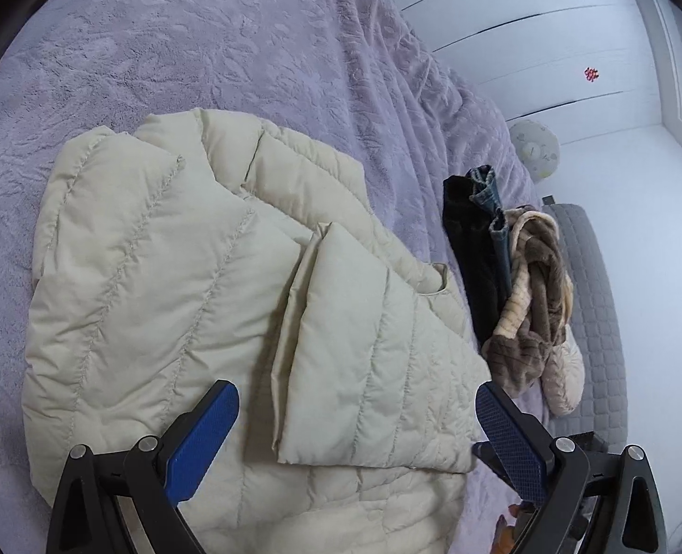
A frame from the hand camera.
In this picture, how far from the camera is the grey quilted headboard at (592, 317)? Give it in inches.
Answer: It's roughly 36.8 inches from the lens.
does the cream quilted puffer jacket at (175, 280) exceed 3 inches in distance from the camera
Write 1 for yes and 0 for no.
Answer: 1
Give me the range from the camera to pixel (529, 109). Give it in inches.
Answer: It's 61.1 inches away.
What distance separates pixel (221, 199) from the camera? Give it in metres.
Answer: 0.116 metres or so.
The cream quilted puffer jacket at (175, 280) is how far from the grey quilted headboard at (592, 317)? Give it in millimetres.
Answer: About 1477 millimetres apart.
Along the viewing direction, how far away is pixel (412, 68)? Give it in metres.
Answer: That's 0.561 metres.
